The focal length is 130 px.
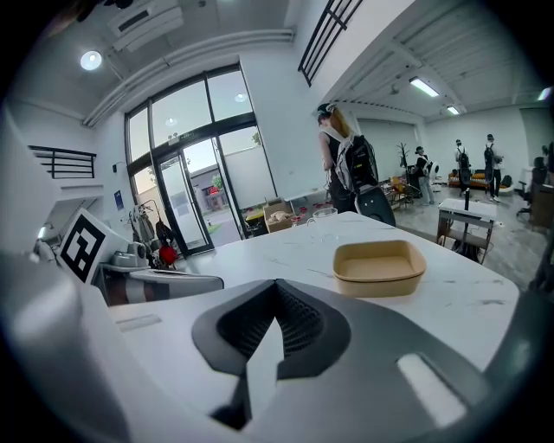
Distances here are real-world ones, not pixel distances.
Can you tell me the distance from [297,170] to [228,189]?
1.56 m

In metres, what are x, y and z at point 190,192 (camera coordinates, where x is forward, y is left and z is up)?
(2.690, 1.983, 0.568)

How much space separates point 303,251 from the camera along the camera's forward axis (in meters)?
0.42

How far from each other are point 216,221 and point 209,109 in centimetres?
275.8

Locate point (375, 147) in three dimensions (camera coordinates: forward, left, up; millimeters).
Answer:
(2850, -2697, 1909)

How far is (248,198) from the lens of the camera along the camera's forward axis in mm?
2913

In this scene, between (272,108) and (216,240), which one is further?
(216,240)

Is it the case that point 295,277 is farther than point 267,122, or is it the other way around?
point 267,122

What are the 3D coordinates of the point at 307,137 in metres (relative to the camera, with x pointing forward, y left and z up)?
(2.580, -0.677, 1.755)

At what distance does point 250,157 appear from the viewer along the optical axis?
2.78 meters

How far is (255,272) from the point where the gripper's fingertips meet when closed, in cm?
30.5

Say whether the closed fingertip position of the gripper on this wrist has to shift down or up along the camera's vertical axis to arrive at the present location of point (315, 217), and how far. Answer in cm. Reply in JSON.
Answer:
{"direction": "up", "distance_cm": 5.1}

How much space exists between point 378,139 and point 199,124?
4.68 m

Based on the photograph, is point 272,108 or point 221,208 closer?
point 272,108

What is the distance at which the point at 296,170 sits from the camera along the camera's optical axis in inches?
106.79

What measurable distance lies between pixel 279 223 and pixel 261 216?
65.2cm

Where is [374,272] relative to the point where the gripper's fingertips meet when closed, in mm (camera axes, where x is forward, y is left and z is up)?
(128, -219, -69)

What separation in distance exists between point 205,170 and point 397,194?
4.89 meters

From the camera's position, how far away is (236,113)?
2.52m

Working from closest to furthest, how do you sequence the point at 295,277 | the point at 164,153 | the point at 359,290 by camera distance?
the point at 359,290 → the point at 295,277 → the point at 164,153

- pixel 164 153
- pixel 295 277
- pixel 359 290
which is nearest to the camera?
pixel 359 290

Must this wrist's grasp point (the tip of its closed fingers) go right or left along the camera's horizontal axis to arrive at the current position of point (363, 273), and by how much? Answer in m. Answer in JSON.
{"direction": "right", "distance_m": 0.198}

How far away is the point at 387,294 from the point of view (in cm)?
17.0

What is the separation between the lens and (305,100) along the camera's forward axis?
94.40 inches

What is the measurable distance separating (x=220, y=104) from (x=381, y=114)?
174.89 inches

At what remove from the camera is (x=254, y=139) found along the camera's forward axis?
2.72 metres

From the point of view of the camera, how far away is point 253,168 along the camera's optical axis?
2.82 meters
